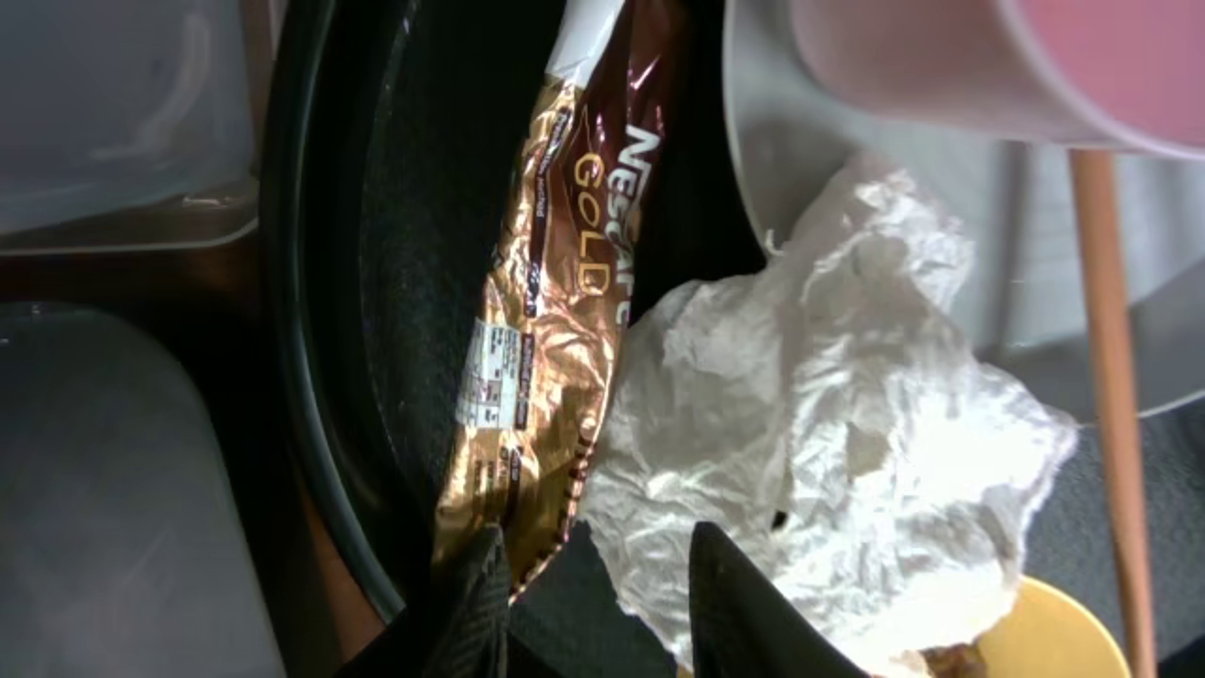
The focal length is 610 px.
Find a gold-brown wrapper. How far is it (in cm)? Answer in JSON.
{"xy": [558, 283], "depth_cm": 13.6}
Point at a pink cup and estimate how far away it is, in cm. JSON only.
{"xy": [1064, 72], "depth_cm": 7.0}
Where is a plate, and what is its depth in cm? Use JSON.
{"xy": [998, 179], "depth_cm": 16.2}
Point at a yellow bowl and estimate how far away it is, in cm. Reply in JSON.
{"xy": [1047, 641], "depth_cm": 16.1}
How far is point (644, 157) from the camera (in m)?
0.141
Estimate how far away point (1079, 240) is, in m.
0.151
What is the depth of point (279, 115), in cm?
12.9
